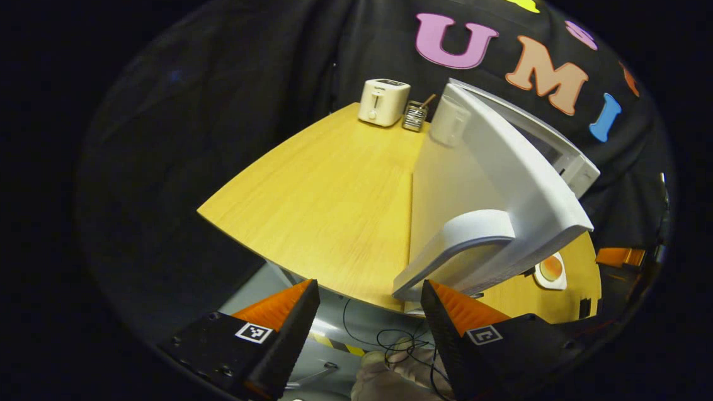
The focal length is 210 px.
The range from the camera to the toaster at x=383, y=101 is 21.2in.
Weighing the spot at x=222, y=210 against the spot at x=330, y=177 for camera distance, the nearer is the spot at x=222, y=210.
Measured point to point, the spot at x=376, y=162 and the spot at x=390, y=199 are 5.1in apart.
The photo places the spot at x=376, y=162 at a depth of 18.2in.
The estimated depth of the spot at x=346, y=207 from the camera is 13.7in.
